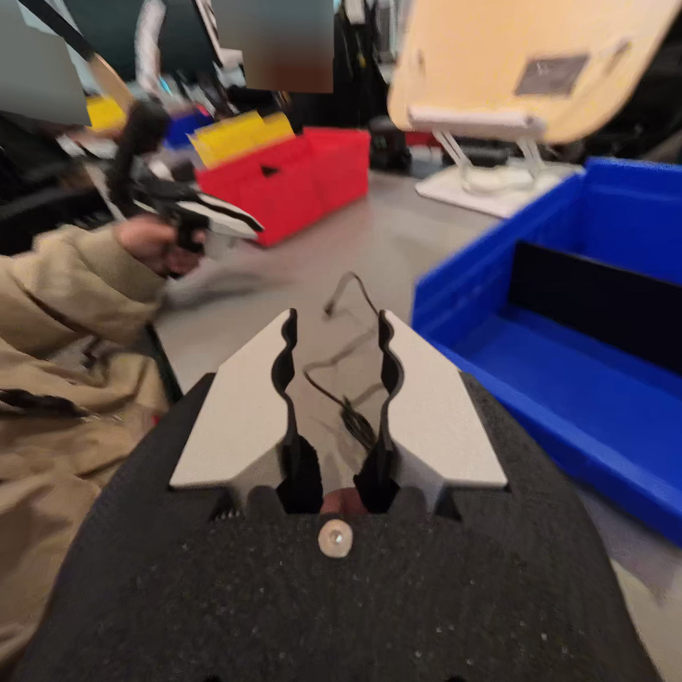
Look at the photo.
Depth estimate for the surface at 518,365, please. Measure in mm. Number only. 271
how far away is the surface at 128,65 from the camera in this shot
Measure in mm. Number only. 2694
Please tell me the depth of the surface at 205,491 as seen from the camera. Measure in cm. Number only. 6.1
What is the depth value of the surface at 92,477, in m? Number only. 0.280
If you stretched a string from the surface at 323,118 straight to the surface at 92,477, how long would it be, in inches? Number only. 59.1
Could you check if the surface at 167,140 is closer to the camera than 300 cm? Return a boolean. True
